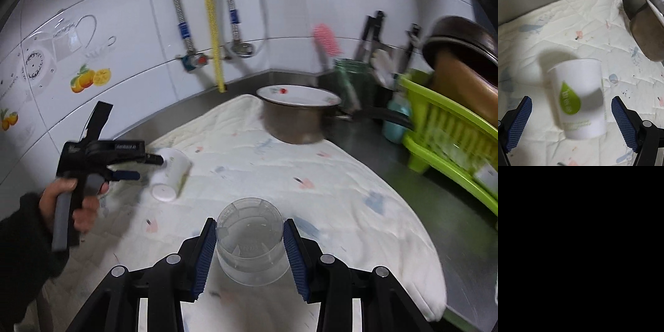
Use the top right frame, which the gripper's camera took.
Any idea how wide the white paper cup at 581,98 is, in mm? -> 55 millimetres
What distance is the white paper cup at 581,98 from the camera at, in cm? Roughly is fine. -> 12 centimetres
